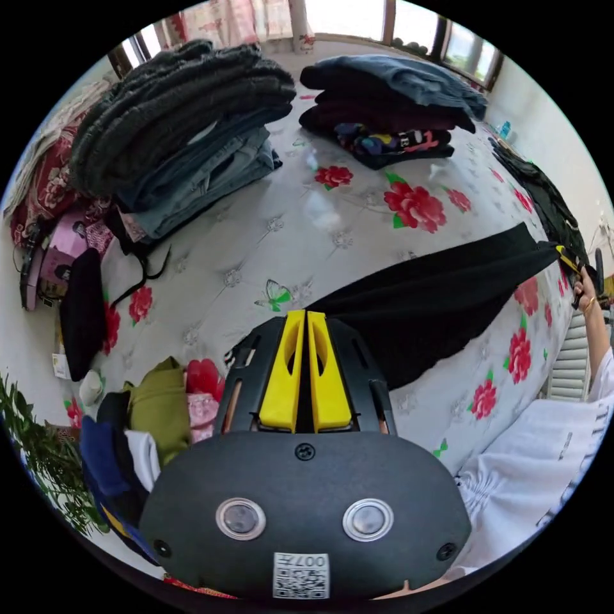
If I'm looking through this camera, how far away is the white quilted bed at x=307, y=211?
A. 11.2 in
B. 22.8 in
A

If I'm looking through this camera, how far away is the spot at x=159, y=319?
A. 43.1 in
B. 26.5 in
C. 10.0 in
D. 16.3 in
C

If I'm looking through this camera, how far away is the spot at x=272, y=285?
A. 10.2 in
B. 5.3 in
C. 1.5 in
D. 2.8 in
A

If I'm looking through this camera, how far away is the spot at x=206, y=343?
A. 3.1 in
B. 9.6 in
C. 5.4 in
B

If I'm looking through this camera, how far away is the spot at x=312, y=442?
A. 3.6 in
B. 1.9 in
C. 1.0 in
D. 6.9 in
B

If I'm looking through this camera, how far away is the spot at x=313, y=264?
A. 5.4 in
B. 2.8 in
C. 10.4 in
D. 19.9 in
C

